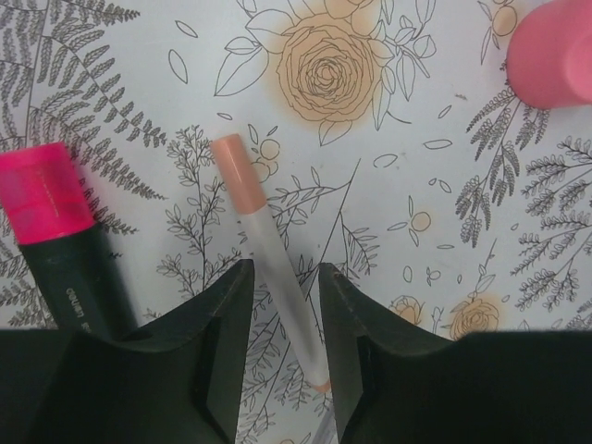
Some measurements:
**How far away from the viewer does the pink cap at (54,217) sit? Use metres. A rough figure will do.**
0.13

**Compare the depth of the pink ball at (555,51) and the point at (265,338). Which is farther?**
point at (265,338)

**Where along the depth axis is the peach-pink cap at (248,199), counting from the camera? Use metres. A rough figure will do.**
0.14

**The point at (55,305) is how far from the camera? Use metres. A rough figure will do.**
0.14

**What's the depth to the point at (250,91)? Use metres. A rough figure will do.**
0.14

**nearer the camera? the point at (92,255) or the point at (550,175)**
point at (92,255)

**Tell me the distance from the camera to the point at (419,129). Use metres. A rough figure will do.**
0.15

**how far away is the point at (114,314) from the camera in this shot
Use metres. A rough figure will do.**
0.14

